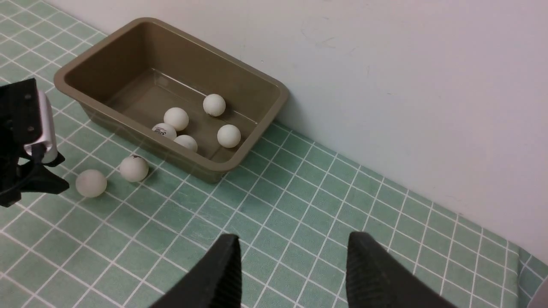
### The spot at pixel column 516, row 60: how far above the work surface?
approx. 29.6cm

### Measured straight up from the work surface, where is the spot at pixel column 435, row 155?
approx. 10.0cm

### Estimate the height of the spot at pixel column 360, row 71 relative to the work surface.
approx. 18.0cm

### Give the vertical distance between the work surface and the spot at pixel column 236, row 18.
approx. 16.7cm

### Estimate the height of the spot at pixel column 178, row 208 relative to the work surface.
approx. 0.0cm

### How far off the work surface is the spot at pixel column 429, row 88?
approx. 20.6cm

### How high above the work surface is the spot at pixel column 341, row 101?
approx. 11.2cm

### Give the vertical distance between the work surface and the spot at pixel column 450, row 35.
approx. 28.9cm

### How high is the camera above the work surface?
approx. 52.5cm

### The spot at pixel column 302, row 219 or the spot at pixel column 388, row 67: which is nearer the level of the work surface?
the spot at pixel column 302, row 219

